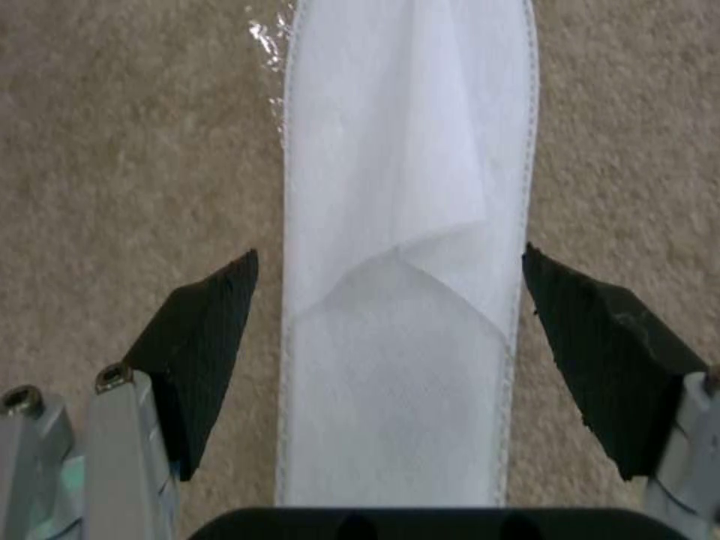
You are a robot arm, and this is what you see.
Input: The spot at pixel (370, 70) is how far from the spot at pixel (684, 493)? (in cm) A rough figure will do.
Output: They're about 15 cm apart.
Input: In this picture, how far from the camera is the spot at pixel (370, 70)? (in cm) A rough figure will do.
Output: Depth: 17 cm.
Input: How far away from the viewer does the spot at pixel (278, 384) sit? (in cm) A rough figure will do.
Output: Its depth is about 16 cm.
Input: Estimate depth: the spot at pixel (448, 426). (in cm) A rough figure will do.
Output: Its depth is about 15 cm.
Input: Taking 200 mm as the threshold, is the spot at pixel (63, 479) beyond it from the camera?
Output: Nope.
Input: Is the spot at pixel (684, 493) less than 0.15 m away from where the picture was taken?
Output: Yep.
